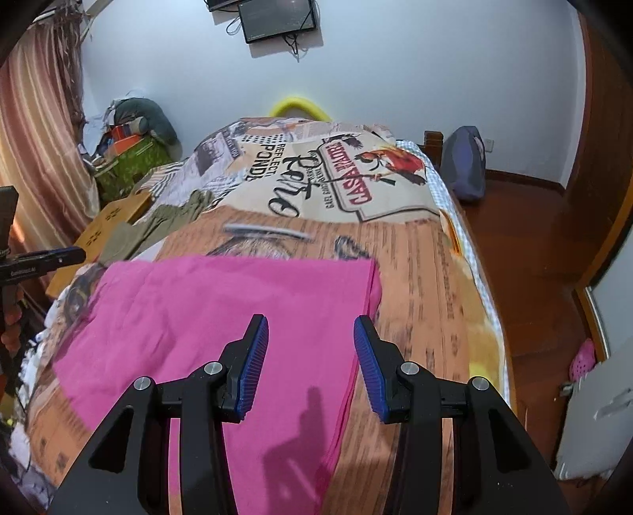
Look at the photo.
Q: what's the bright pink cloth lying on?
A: the patterned bedspread
Q: Depth reading at pixel x=129, y=135?
A: Roughly 118.1 cm from the viewpoint.
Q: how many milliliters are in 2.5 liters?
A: 2.5 liters is 2500 milliliters.
Q: What's the 3D distance the bed at x=427, y=277 to pixel x=162, y=76?
A: They're about 191.6 cm apart.
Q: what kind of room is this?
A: a bedroom
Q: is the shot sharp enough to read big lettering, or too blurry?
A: sharp enough to read
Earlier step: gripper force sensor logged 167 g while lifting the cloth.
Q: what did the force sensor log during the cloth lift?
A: 167 g
Q: Check whether the distance from the camera to the bed at x=427, y=277 is below 10 cm.
A: nope
